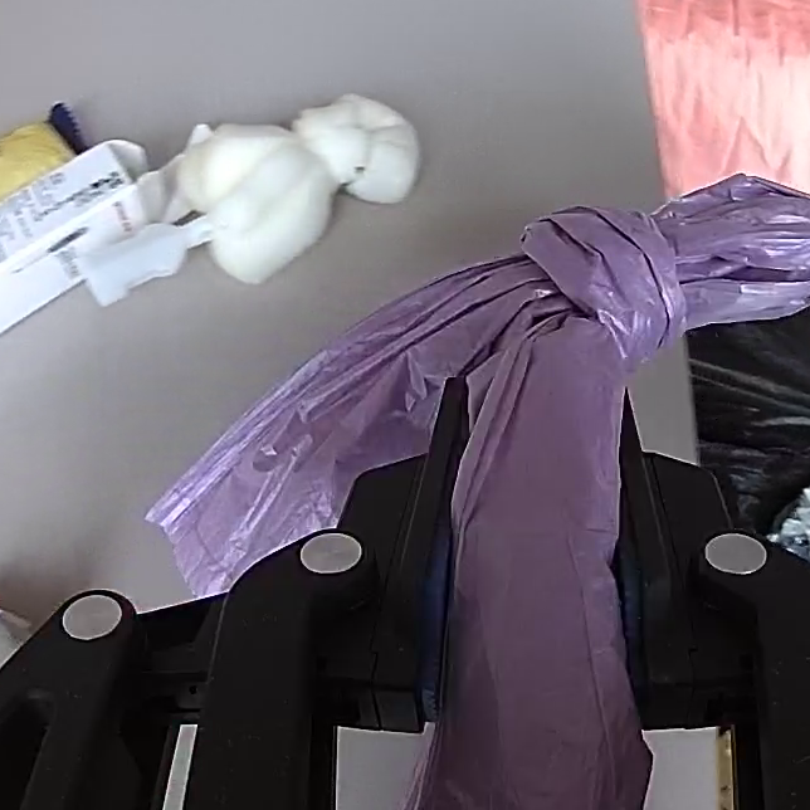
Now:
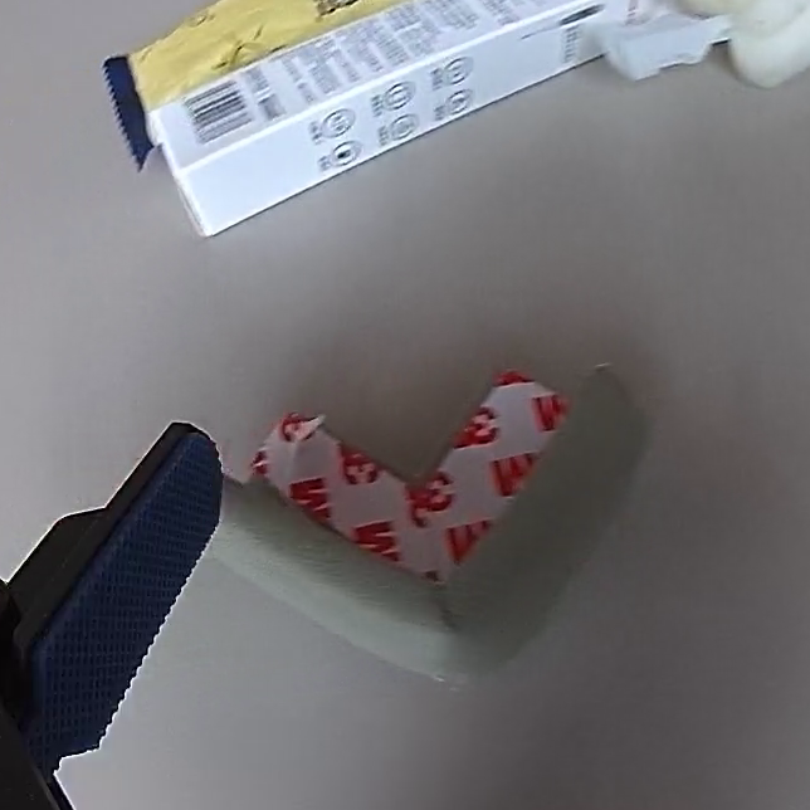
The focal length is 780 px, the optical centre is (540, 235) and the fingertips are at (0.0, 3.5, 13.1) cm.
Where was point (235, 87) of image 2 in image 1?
out of view
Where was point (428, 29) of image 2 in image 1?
out of view
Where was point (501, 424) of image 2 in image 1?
out of view
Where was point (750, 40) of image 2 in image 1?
[229, 240]
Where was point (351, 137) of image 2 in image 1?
out of view
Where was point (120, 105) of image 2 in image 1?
out of view
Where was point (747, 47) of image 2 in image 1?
[227, 247]
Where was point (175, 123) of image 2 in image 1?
out of view
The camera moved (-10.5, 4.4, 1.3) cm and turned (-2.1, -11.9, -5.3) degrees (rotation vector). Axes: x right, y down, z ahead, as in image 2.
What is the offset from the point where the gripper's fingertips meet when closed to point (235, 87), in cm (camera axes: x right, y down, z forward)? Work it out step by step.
Same point in image 1: out of view, so can't triangulate
Depth by eye ≈ 18.2 cm
Right of the camera ≈ -7.6 cm
Down from the camera ≈ -3.7 cm
Offset = (right, down, depth) − fingertips = (-7.6, -3.7, 18.2) − (0.0, 3.5, 13.1) = (-7.6, -7.2, 5.1) cm
Between the fingers? no
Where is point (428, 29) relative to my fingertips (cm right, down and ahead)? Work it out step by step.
Same point in image 1: out of view, so can't triangulate
Depth by eye ≈ 19.6 cm
Right of the camera ≈ -2.9 cm
Down from the camera ≈ -5.3 cm
Offset = (right, down, depth) − fingertips = (-2.9, -5.3, 19.6) − (0.0, 3.5, 13.1) = (-2.9, -8.8, 6.5) cm
Between the fingers? no
